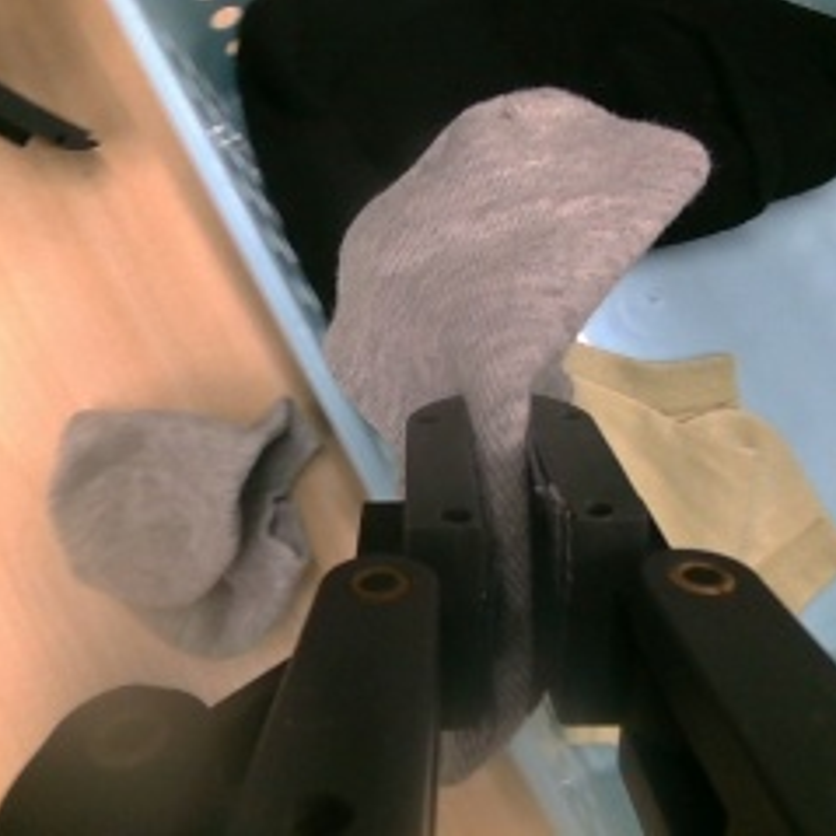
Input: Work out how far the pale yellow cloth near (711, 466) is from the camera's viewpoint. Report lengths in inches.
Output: 9.8 inches
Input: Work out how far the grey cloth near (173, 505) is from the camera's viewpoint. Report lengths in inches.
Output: 9.7 inches
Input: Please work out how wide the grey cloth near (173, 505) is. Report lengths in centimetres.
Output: 7.8 centimetres
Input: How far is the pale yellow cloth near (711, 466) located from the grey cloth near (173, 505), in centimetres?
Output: 17.6 centimetres
